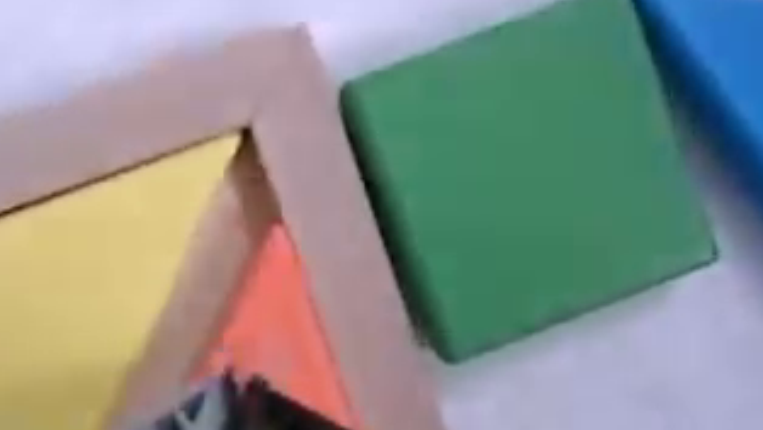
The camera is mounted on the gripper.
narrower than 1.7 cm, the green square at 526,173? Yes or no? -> No.
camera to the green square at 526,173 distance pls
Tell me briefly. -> Around 12 cm.
